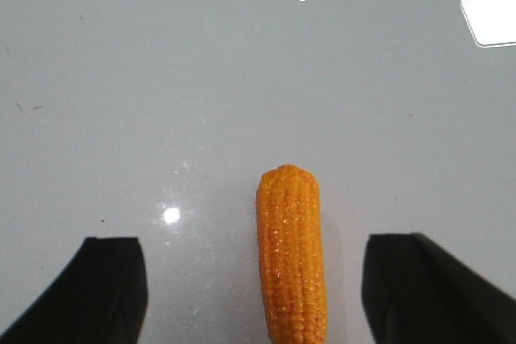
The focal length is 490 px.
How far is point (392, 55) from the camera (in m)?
0.470
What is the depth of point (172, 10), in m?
0.556
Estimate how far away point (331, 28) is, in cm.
50.4
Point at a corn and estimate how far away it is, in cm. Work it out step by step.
Position in the image: (289, 220)
Endpoints: (260, 272), (322, 268)
Size in the image = sqrt((322 - 260)^2 + (272 - 268)^2) = 62 px
Actual size: about 4.0 cm
Distance = focal length * actual size / size in the image = 490 * 4.0 / 62 = 31.6 cm
